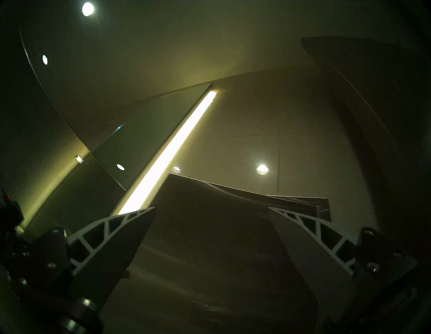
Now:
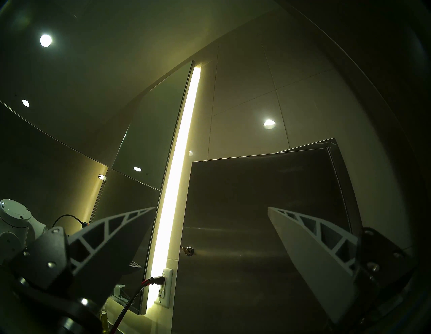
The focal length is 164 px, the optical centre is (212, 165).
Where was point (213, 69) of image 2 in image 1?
[227, 98]
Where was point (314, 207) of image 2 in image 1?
[286, 268]
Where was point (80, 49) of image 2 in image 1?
[113, 32]
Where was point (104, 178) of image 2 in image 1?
[80, 160]
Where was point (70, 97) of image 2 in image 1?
[85, 73]
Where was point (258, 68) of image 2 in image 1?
[268, 110]
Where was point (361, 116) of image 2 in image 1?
[360, 183]
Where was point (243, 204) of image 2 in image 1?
[208, 240]
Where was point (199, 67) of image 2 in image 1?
[214, 92]
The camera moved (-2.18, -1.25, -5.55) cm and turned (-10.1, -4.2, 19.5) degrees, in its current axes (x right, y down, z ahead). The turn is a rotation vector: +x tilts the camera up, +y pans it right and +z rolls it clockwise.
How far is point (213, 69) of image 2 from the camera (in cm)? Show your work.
Same point in image 1: (227, 98)
Lens distortion: too large to triangulate
Depth by eye ≈ 100.0 cm
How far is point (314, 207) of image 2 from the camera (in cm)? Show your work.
Same point in image 1: (286, 268)
Lens distortion: too large to triangulate
Depth by eye ≈ 36.8 cm
